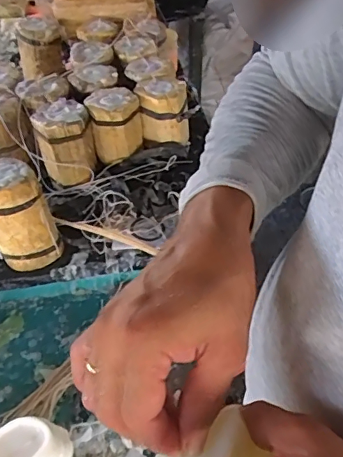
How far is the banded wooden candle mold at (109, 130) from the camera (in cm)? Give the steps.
Opposite edges: (108, 88), (126, 158)
Actual size ≈ 13.4 cm
Size in the image = sqrt((126 - 108)^2 + (158 - 88)^2) = 72 px
Focal length ≈ 470 px
Depth = focal length * actual size / size in the image = 470 * 13.4 / 72 = 87.5 cm
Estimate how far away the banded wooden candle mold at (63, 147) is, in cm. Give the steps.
Opposite edges: (56, 100), (77, 184)
Actual size ≈ 15.4 cm
Size in the image = sqrt((77 - 56)^2 + (184 - 100)^2) = 87 px
Depth = focal length * actual size / size in the image = 470 * 15.4 / 87 = 83.2 cm
